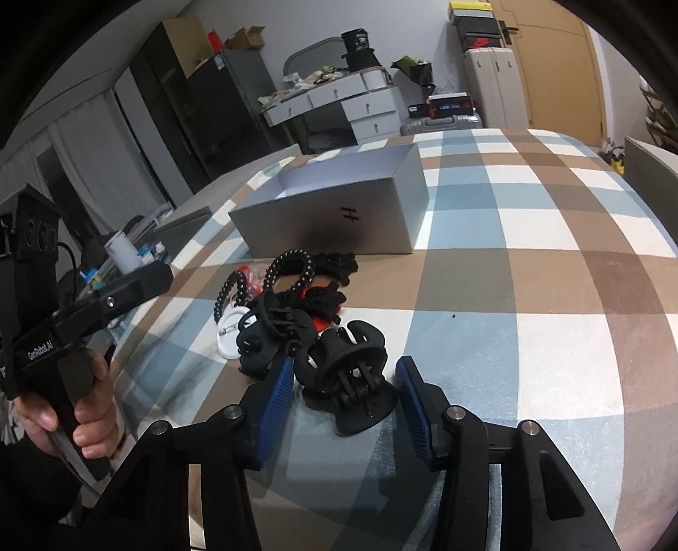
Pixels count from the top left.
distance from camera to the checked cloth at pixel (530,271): 5.7 inches
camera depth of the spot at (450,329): 5.5 inches
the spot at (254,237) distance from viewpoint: 10.3 inches
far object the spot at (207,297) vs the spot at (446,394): The spot at (207,297)
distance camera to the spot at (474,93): 45.9 inches
